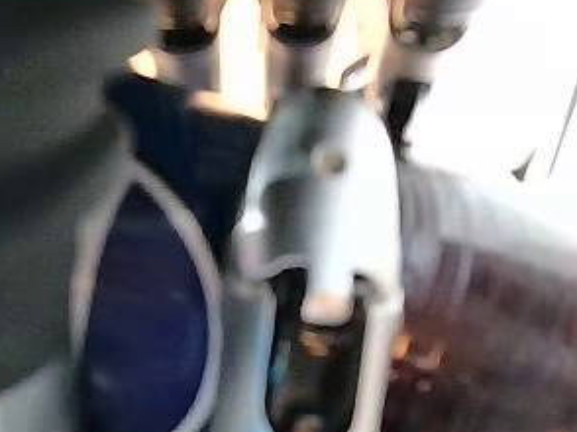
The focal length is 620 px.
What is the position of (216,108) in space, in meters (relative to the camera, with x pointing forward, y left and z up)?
(0.108, 0.012, 0.017)

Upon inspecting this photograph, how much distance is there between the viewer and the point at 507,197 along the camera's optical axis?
12.9 centimetres

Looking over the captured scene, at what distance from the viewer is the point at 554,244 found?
126mm

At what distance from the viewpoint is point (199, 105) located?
10.7cm

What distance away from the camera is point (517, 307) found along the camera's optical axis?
0.389 ft

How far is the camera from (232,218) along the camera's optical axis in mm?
102

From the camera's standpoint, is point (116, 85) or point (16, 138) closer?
point (16, 138)

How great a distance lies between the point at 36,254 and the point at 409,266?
0.070 m

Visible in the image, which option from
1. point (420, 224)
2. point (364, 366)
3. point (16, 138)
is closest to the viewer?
point (16, 138)

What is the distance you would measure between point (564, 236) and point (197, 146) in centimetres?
7.4

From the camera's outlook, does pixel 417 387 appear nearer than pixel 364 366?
No

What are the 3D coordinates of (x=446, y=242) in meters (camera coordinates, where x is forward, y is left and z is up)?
(0.116, -0.028, -0.005)

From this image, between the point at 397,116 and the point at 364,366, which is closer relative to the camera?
the point at 364,366

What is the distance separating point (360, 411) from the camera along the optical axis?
0.274 ft

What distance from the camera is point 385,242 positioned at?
90mm

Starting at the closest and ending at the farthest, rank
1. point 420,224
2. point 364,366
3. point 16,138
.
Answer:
point 16,138 < point 364,366 < point 420,224

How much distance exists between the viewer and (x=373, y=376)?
8.5 cm

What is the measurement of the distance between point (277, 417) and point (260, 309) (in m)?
0.015

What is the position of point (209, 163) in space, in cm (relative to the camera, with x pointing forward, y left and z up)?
(10.3, 1.3, 0.8)

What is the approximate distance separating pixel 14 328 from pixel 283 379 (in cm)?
3.6

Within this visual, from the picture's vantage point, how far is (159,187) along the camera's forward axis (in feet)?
0.323

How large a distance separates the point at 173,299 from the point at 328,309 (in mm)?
29

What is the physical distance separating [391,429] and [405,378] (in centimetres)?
1.1
